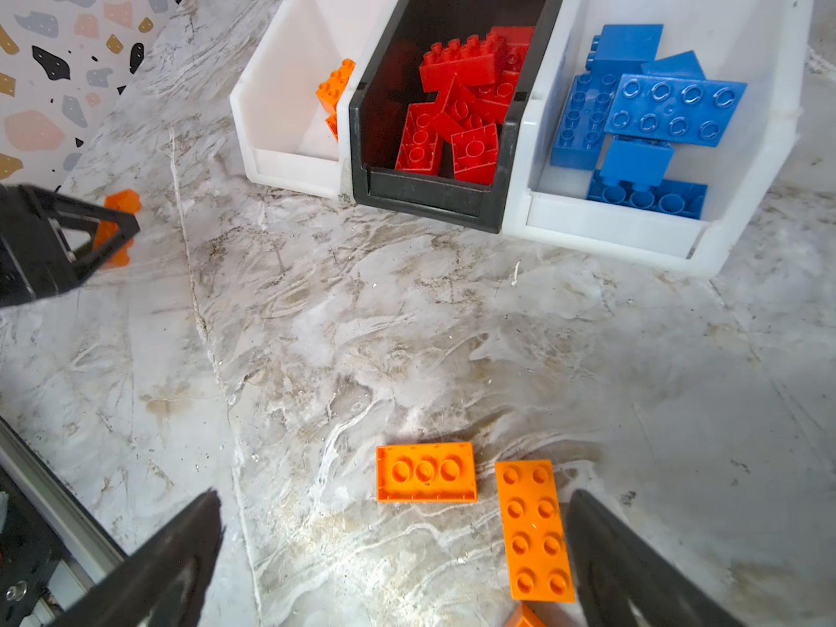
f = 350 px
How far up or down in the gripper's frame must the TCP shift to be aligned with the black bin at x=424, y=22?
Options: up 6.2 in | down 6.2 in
up 6.2 in
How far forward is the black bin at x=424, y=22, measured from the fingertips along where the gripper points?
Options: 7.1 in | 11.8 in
11.8 in
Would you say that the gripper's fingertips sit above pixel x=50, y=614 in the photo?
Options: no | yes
yes
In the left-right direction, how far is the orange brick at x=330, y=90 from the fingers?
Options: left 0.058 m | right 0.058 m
left 0.058 m
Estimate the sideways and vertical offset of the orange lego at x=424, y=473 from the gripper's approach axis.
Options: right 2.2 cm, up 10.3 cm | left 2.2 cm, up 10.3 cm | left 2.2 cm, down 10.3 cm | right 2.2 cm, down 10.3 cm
right 2.2 cm, down 10.3 cm
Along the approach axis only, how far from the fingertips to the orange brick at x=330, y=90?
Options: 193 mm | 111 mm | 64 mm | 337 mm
337 mm
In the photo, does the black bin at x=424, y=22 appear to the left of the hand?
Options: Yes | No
No
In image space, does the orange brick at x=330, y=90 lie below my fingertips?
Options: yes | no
no
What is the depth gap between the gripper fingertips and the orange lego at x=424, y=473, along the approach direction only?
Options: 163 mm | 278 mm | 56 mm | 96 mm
96 mm
